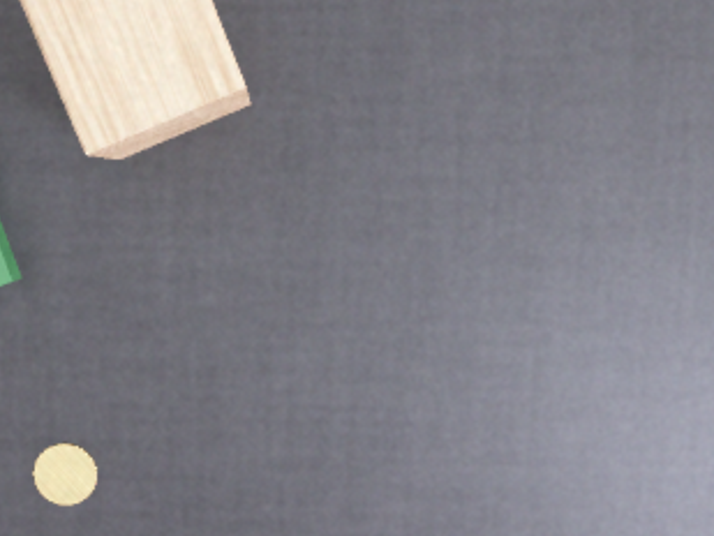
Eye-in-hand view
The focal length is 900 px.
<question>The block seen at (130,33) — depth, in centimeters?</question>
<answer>26.9 centimeters.</answer>
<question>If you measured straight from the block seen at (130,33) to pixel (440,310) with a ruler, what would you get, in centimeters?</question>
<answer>15.6 centimeters.</answer>
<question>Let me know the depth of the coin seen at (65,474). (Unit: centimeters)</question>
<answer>34.2 centimeters.</answer>
